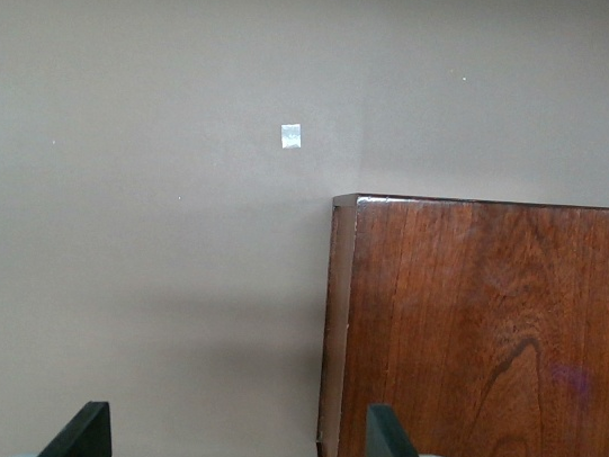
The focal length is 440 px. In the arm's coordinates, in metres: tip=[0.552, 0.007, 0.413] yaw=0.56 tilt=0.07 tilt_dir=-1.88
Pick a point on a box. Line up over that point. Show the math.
Box: at (478, 351)
Going straight down, the gripper lands at: (277, 258)
Error right in the image ≈ 0.179 m
Error up in the image ≈ -0.052 m
Image right, in the arm's axes = (cos(yaw), sin(yaw)) = (cos(0.56), sin(0.56)) = (0.847, 0.531)
Image up, in the arm's axes = (-sin(yaw), cos(yaw)) = (-0.531, 0.847)
Move = error right × image right + error up × image up = 0.179 × (0.847, 0.531) + (-0.052) × (-0.531, 0.847) = (0.179, 0.051) m
Target = tip + move = (0.552, 0.007) + (0.179, 0.051) = (0.731, 0.058) m
Distance to move = √(0.179² + 0.051²) = 0.186 m
Lined up to begin with (within 0.02 m)? 0.186 ≥ 0.02, so no
